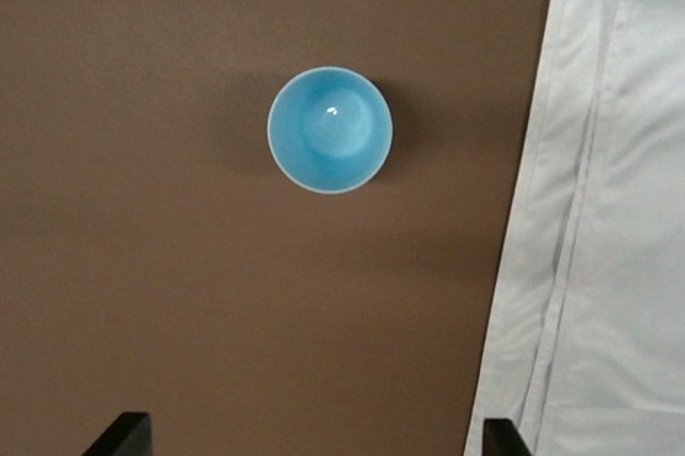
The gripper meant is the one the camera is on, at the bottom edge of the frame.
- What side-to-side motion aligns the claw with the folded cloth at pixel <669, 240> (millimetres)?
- 256 mm right
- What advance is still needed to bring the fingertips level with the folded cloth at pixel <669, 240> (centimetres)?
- Approximately 27.6 cm
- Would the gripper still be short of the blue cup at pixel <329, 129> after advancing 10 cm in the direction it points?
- Yes
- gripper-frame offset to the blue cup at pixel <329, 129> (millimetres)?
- 8 mm left; 115 mm up; 268 mm forward
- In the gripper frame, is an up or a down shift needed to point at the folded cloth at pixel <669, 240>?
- Up
